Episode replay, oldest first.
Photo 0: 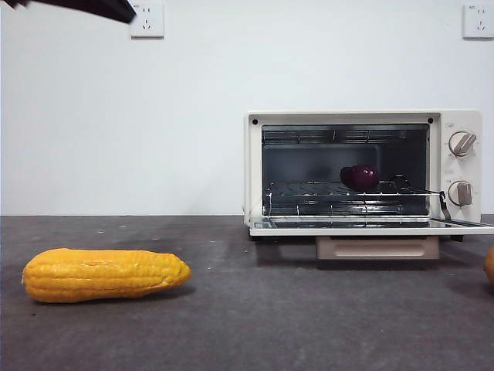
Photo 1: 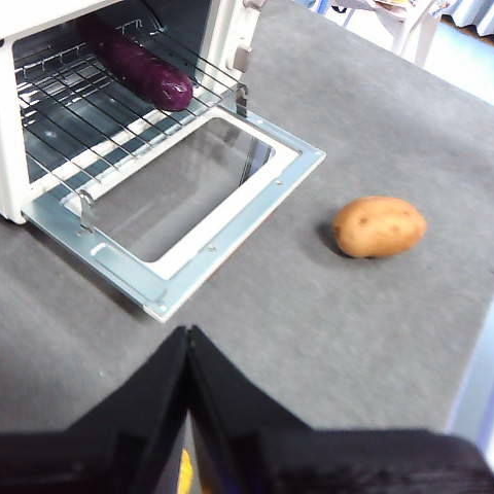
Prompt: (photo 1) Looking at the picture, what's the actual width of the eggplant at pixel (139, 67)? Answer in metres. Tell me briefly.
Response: Just about 0.043 m.

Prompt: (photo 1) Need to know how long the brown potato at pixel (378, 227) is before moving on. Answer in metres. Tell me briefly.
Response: Approximately 0.093 m.

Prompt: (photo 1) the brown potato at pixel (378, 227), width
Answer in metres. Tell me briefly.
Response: 0.063 m or so.

